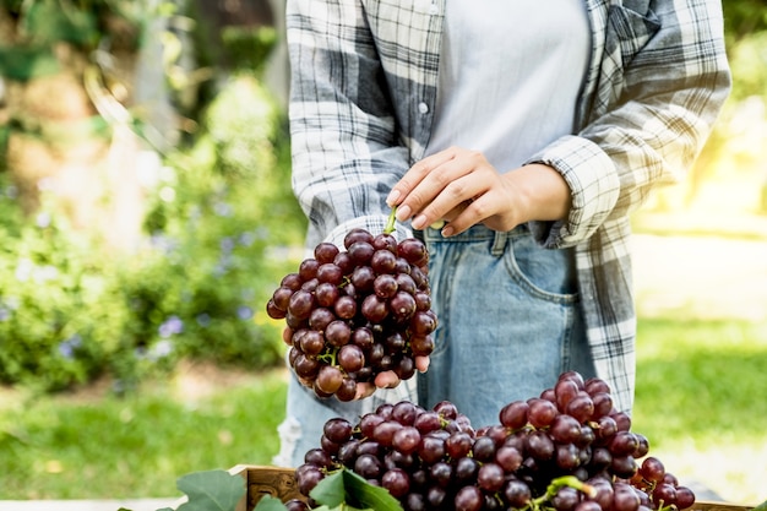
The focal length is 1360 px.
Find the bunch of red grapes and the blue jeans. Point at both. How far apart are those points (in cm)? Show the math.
Bunch of red grapes: pixel (357, 313), depth ≈ 121.1 cm
Blue jeans: pixel (477, 333), depth ≈ 155.1 cm
Difference across the image ≈ 13.5 cm
Depth difference = 155.1 - 121.1 = 34.0 cm
Straight-line distance = √(difference across the image² + depth difference²) = √(13.5² + 34.0²) = 36.6 cm
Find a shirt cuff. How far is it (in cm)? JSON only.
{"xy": [582, 190], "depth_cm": 143.1}
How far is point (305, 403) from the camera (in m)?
1.553
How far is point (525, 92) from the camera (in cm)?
152.1
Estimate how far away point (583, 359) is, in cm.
158.3
